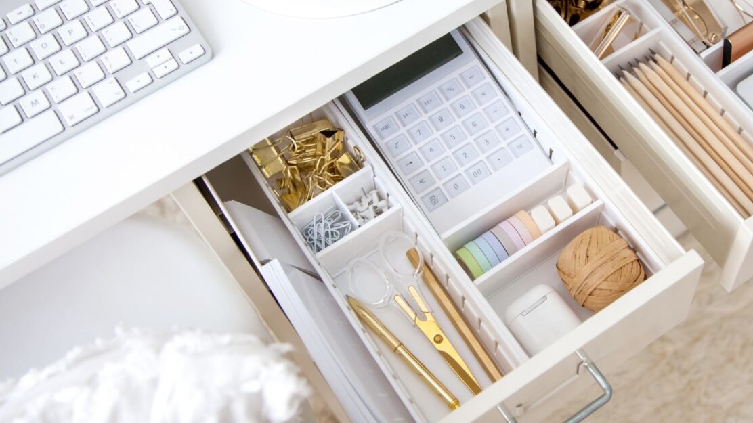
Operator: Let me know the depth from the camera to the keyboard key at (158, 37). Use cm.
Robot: That's 93.5 cm.
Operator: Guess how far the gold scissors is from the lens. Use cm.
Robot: 102.5 cm, roughly.
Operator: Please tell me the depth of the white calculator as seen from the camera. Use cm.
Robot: It's roughly 107.5 cm from the lens.
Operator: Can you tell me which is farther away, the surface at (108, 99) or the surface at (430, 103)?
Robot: The surface at (430, 103) is the more distant one.
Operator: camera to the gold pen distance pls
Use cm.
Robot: Around 101.4 cm.
